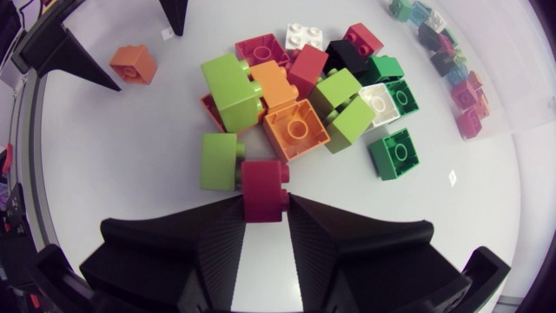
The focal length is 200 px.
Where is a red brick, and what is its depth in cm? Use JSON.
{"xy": [264, 184], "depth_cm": 9.5}
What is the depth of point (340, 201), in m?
0.14
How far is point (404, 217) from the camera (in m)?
0.14
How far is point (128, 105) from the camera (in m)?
0.14
